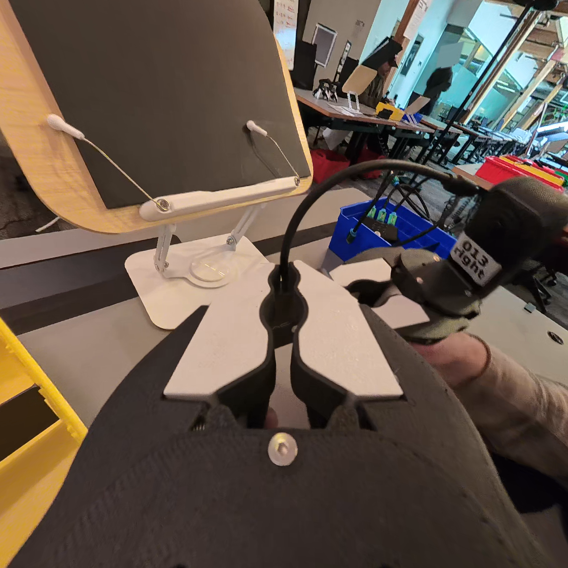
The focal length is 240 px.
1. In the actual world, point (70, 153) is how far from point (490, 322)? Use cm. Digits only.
74.3
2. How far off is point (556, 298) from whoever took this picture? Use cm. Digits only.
237.6
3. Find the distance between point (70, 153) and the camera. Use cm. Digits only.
18.8
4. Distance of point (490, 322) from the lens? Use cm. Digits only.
53.2
